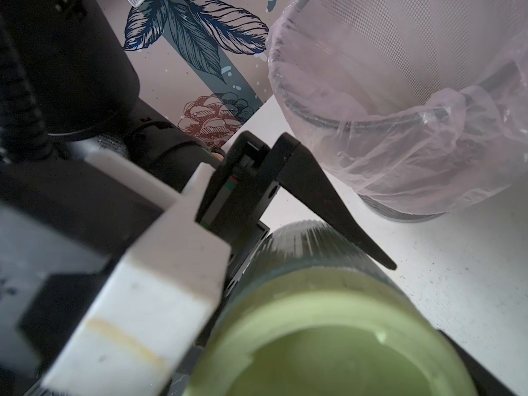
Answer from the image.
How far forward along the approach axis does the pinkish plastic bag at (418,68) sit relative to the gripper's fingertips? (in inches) 13.7 inches.
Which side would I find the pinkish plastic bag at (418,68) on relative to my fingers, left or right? Right.
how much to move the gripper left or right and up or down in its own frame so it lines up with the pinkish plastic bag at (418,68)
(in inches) Right: 6.7 inches and up: 3.3 inches.
